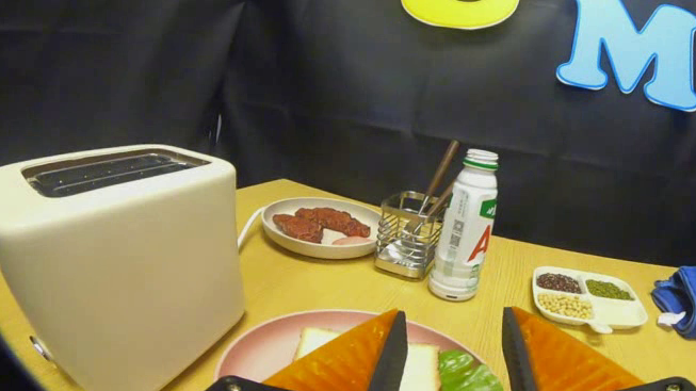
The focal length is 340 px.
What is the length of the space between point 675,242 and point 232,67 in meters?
1.249

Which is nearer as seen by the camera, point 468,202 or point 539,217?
point 468,202

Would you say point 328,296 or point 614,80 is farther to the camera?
point 614,80

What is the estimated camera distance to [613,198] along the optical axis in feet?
1.817

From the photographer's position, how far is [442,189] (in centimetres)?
70.6

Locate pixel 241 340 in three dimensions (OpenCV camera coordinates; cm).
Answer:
(-9.4, 12.8, 23.8)

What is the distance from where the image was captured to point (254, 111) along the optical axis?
2.849ft

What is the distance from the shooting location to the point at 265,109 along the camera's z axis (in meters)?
0.851

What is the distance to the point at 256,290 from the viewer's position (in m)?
0.356

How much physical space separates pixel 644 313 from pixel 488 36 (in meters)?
0.654

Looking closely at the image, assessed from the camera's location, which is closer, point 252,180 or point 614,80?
point 614,80

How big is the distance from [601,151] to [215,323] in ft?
2.363

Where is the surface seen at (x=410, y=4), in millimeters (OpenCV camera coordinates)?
(108, -486, 649)

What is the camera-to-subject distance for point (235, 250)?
28.3 centimetres

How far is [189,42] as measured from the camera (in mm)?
730

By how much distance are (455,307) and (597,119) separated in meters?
0.520

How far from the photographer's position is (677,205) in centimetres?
48.2

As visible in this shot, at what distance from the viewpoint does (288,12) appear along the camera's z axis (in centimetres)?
77.2

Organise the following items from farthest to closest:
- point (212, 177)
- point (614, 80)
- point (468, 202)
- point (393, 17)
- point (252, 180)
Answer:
1. point (252, 180)
2. point (393, 17)
3. point (614, 80)
4. point (468, 202)
5. point (212, 177)

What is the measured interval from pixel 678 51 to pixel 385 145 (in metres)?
0.711

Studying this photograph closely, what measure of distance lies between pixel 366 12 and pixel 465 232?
0.634 meters

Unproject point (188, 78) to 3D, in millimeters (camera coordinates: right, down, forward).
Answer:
(-449, -321, 781)

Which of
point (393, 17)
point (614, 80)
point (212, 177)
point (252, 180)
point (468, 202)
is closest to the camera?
point (212, 177)
